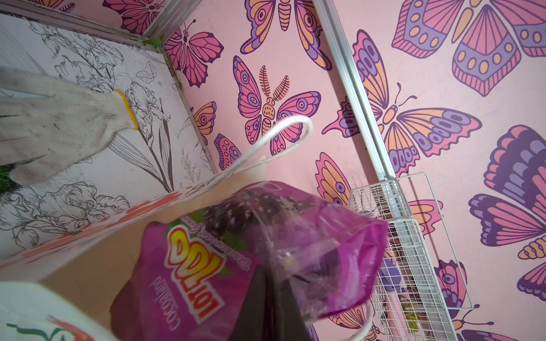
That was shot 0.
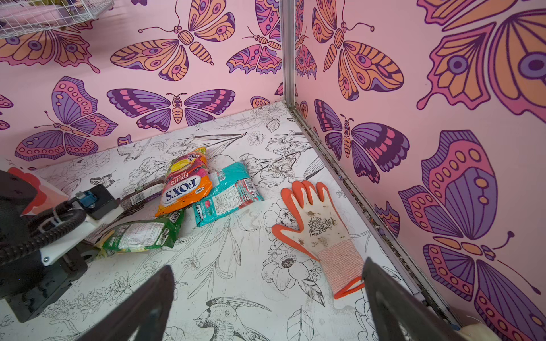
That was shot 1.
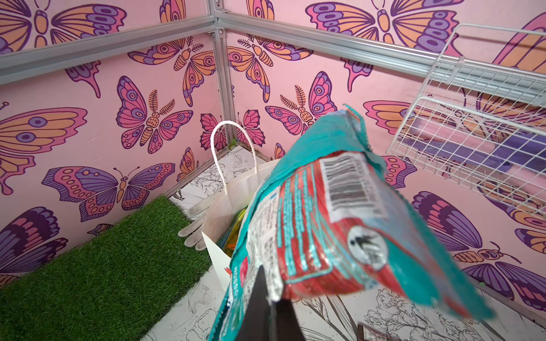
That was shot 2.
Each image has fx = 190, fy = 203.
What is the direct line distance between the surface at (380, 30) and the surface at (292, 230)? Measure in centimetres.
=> About 42.6 cm.
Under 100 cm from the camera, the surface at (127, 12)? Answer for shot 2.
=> yep
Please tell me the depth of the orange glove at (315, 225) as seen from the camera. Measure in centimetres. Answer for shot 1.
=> That's 37.1 cm.
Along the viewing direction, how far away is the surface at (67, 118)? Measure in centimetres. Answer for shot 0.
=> The depth is 30.2 cm.
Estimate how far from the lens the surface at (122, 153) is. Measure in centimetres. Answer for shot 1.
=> Approximately 61.5 cm.
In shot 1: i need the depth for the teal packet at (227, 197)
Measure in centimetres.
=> Roughly 43.0 cm.
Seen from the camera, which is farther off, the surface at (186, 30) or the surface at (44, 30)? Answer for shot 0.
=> Farther: the surface at (186, 30)
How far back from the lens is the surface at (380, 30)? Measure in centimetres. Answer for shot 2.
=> Close to 35.2 cm.
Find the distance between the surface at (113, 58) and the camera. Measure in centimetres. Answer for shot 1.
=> It's 52.9 cm away.
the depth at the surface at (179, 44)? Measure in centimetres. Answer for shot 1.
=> Around 55.4 cm.
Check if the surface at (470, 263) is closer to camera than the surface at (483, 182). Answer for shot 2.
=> nope
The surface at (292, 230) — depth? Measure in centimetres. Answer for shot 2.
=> Maybe 7.2 cm.
